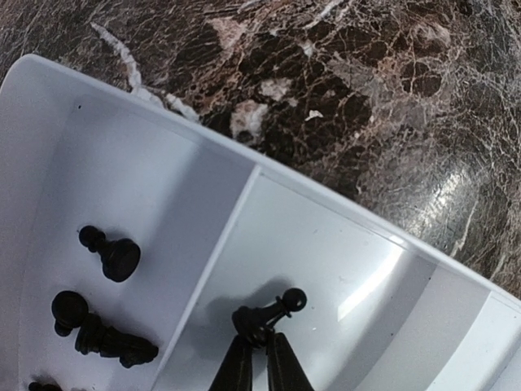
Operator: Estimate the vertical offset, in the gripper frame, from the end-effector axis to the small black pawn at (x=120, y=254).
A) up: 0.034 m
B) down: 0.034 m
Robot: A) up: 0.034 m
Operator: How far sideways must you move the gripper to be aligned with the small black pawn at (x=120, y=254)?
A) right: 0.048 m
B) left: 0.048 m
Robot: B) left: 0.048 m
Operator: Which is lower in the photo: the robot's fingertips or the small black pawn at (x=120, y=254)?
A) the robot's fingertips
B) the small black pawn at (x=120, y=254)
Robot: A) the robot's fingertips
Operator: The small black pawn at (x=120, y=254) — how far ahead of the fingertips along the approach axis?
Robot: 0.008 m
